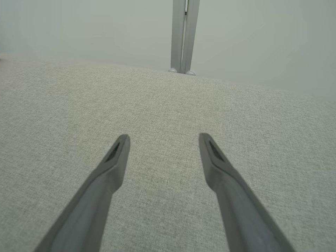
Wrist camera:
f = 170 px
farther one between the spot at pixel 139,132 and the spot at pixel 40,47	The spot at pixel 40,47.
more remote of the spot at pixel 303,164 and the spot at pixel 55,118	The spot at pixel 55,118.
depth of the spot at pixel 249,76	0.594 m.
